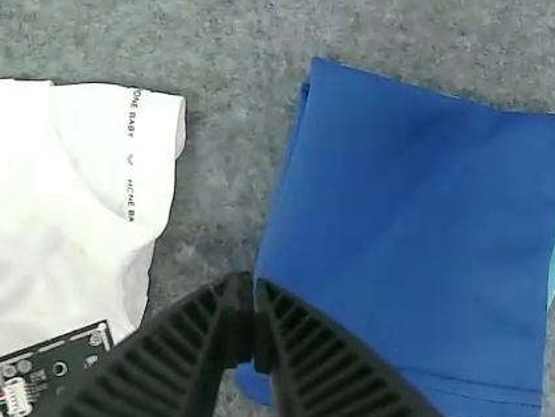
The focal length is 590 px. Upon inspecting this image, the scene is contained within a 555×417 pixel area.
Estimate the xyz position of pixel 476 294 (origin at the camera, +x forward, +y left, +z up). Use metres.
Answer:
(0.286, -0.096, -0.042)

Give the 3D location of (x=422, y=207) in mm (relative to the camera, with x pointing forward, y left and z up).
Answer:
(298, -73, 0)

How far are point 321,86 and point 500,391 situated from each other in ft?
0.555

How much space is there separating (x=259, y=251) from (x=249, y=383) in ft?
0.224

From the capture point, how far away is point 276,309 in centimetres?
12.1

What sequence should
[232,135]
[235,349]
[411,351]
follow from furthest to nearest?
[232,135]
[411,351]
[235,349]

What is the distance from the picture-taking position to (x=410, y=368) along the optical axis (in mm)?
283

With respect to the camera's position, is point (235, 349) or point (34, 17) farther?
point (34, 17)

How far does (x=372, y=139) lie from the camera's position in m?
0.303

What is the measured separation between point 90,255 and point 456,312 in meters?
0.178

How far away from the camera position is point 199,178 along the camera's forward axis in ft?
1.049

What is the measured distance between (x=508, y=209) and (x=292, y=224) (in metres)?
0.108

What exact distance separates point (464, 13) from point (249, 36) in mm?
132

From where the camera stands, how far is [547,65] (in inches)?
14.08

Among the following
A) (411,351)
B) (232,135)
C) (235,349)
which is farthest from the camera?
(232,135)

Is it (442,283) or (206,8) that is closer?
(442,283)

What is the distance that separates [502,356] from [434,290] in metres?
0.042

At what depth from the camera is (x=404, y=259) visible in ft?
0.964

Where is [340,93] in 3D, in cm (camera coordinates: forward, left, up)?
(30.3, -3.3, 5.9)

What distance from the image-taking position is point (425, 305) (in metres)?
0.289

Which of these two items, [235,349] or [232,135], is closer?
[235,349]

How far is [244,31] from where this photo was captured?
1.084 feet

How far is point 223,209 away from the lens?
32.0cm
